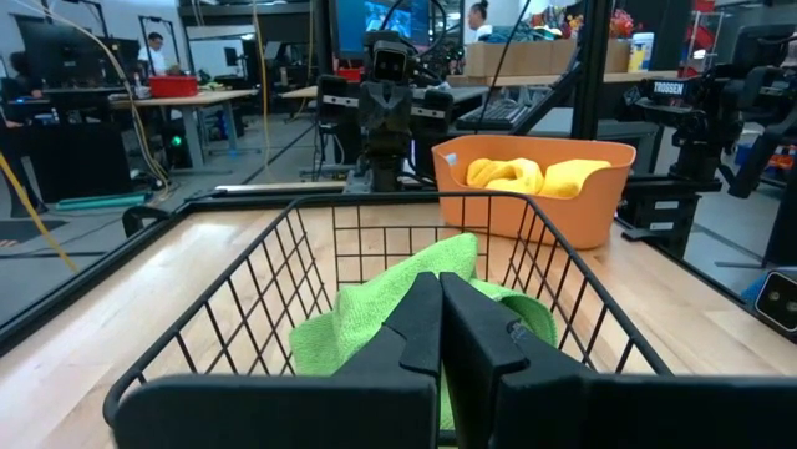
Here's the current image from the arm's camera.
- What tool-frame translation puts the tip on the green towel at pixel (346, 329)?
- 4.4 centimetres left, 8.6 centimetres down and 11.3 centimetres forward in the gripper frame.
